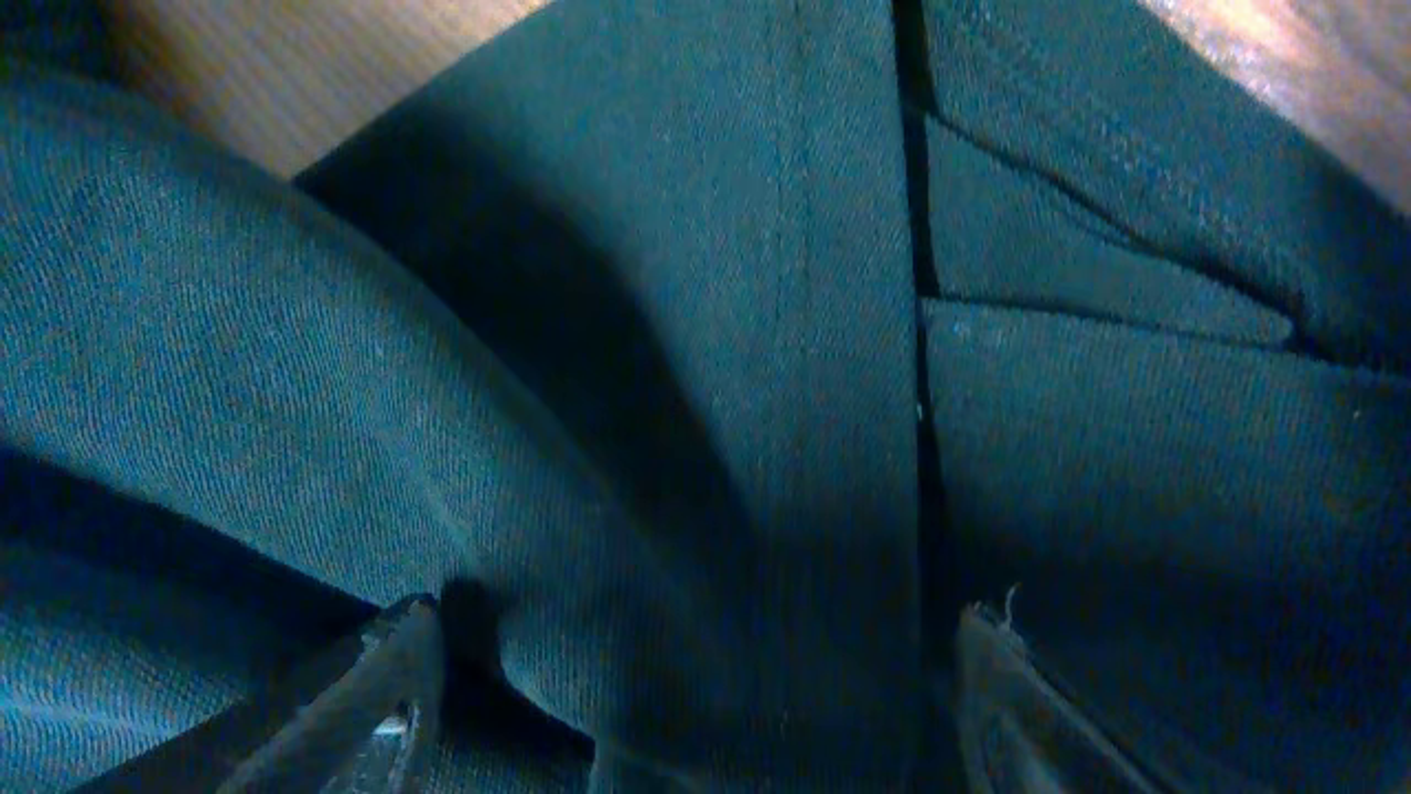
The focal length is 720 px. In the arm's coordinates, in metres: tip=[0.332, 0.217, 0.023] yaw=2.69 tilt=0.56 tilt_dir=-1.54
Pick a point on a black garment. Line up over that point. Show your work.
Black garment: pixel (1017, 234)
Where the gripper would land: (724, 630)
Offset right in the picture ≈ 0.044 m
Offset up in the picture ≈ 0.063 m
Picture right, in the arm's axes = (cos(yaw), sin(yaw)) = (cos(2.69), sin(2.69)) = (-0.900, 0.436)
Picture up, in the arm's axes = (-sin(yaw), cos(yaw)) = (-0.436, -0.900)
Move = offset right · picture right + offset up · picture up = 0.044 · (-0.900, 0.436) + 0.063 · (-0.436, -0.900) = (-0.067, -0.038) m
New position = tip + move = (0.332, 0.217) + (-0.067, -0.038) = (0.265, 0.179) m
Length of the move = √((-0.067)² + (-0.038)²) = 0.077 m
Lined up to begin with (within 0.02 m)? 0.077 ≥ 0.02, so no
